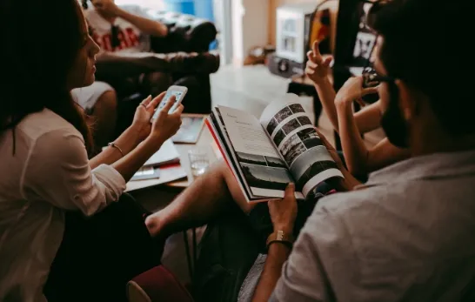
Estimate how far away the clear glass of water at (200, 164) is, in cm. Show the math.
Edge pixels: (195, 150), (195, 178)
Actual span ≈ 10.1 cm
Span in pixels = 178 − 150 = 28 px
Focal length ≈ 420 px
Distance = focal length × actual span ÷ span in pixels = 420 × 10.1 ÷ 28 = 151.5 cm
